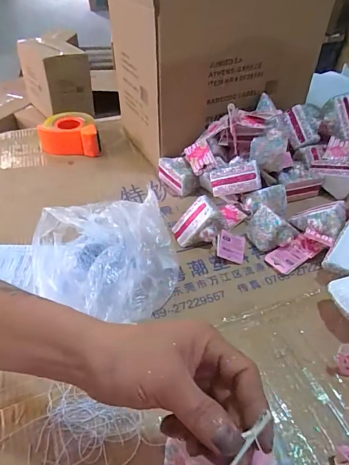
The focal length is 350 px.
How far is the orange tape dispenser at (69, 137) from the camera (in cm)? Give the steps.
Opposite edges: (37, 134), (98, 134)
Real span ≈ 14.6 cm
Apparent span = 98 − 37 = 61 px
Depth = focal length × real span ÷ apparent span = 350 × 14.6 ÷ 61 = 83.8 cm
